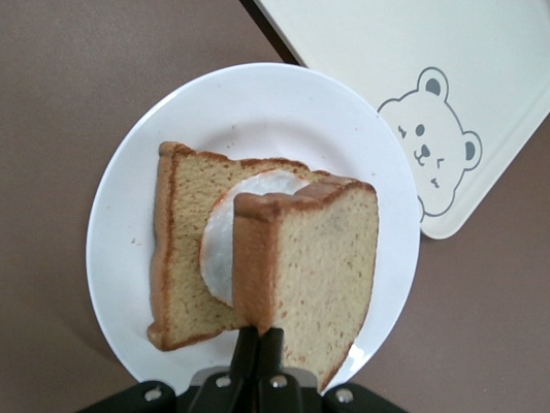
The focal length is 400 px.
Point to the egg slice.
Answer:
(220, 251)

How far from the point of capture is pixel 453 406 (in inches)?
15.15

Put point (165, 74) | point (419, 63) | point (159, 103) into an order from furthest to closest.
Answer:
point (419, 63) → point (165, 74) → point (159, 103)

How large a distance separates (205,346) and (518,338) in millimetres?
352

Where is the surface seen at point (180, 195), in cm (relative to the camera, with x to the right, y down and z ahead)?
(-5.2, -0.6, 22.3)

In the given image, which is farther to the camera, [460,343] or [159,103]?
[460,343]

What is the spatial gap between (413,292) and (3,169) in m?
0.315

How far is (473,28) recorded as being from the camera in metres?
0.348

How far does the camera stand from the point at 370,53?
307mm

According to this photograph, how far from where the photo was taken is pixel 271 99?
25.2 cm

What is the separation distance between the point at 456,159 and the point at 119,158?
282mm

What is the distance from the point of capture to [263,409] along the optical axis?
103 mm

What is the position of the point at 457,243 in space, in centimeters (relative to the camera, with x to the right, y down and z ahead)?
(17.1, 3.4, 36.7)

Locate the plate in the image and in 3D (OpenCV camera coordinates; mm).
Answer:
(128, 205), at (-79, 0, 219)

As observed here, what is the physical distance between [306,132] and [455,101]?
6.36 inches

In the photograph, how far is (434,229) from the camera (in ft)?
1.137

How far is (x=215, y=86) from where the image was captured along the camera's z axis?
231mm

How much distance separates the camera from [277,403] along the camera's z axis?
0.349ft

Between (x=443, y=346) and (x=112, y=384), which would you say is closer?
(x=112, y=384)
